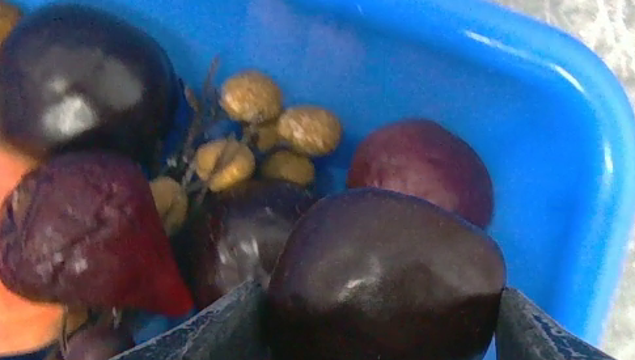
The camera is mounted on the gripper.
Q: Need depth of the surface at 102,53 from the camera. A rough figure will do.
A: Around 8 inches.
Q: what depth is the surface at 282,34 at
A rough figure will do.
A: It's 8 inches away.
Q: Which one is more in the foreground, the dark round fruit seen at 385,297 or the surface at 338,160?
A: The dark round fruit seen at 385,297 is nearer.
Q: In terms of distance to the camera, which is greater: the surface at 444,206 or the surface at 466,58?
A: The surface at 444,206 sits farther back.
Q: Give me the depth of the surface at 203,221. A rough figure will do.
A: About 8 inches.
